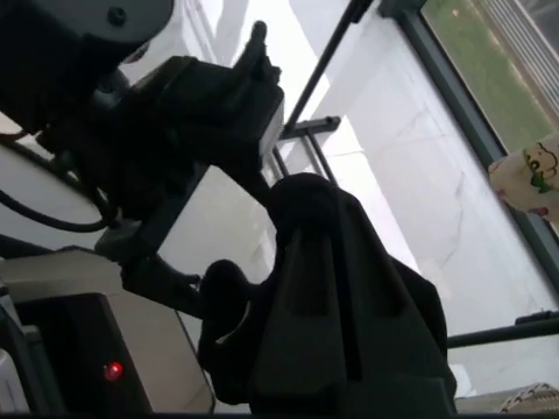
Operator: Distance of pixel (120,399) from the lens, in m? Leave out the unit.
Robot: 0.607
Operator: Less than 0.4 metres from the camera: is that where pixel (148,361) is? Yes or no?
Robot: No
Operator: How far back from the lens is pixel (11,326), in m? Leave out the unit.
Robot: 0.376
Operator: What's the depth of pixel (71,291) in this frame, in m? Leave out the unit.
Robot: 0.625
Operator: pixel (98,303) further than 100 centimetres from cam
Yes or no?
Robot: No
